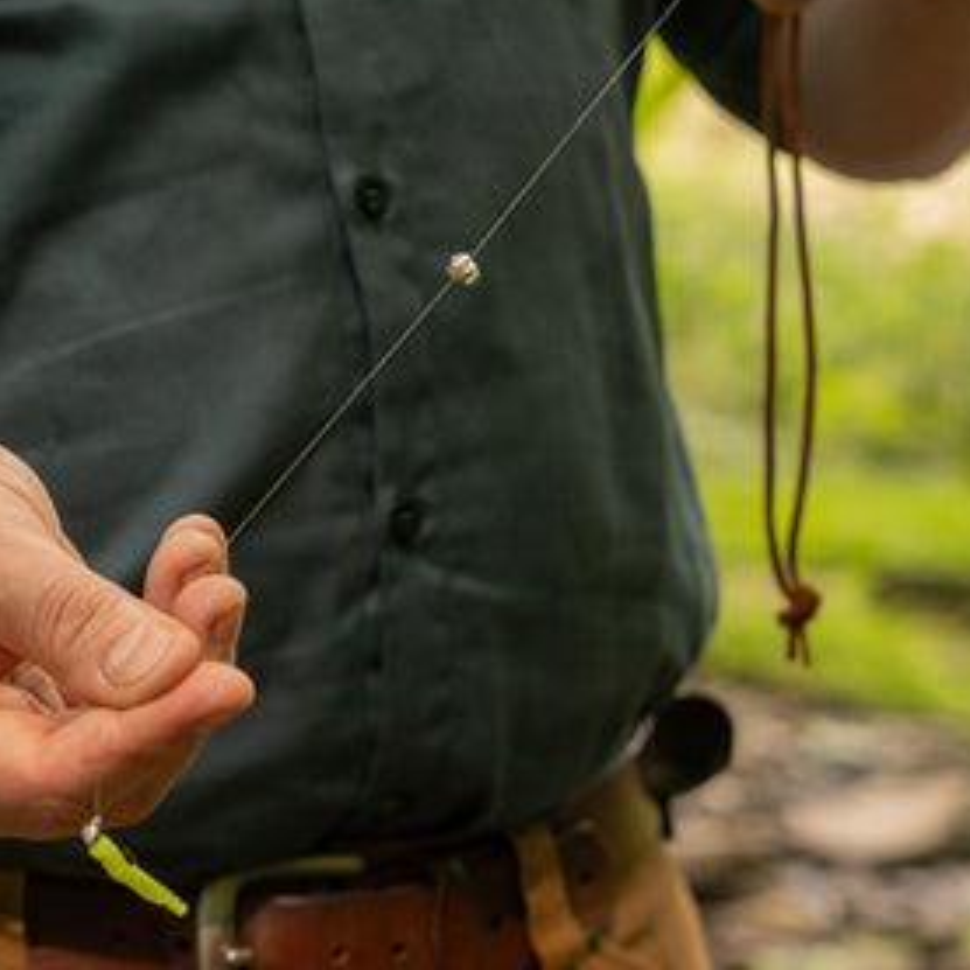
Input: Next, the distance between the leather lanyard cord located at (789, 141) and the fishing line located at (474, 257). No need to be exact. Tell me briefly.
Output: approx 0.12 metres
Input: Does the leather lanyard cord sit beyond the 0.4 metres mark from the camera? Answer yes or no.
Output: Yes
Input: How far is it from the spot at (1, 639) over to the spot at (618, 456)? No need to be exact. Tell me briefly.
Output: About 0.27 metres.
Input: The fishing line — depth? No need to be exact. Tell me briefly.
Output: Approximately 0.84 metres.
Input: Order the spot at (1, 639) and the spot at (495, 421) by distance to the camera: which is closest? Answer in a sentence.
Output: It's the spot at (1, 639).
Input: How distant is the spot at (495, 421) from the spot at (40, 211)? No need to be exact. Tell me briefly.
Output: Around 0.13 metres, point to point.
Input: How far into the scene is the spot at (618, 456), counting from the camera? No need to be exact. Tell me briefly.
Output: Around 0.88 metres.
